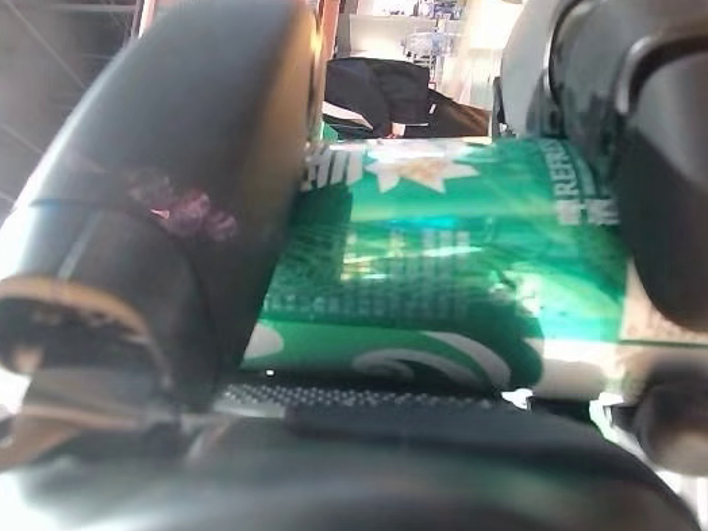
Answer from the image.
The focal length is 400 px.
> distance from camera to the surface at x=287, y=346? Use a full sentence.
The surface at x=287, y=346 lies at roughly 75 millimeters from the camera.
> Find the depth of the can at x=449, y=264. Use a full sentence.
From where the picture was taken, the can at x=449, y=264 is about 72 millimeters away.
> Estimate the camera's range to the surface at x=124, y=378. Tell me briefly.
The camera depth at the surface at x=124, y=378 is 46 millimeters.
> How far is the surface at x=449, y=361 from me, looking through this camera? Tell me briefly.
The depth of the surface at x=449, y=361 is 75 millimeters.
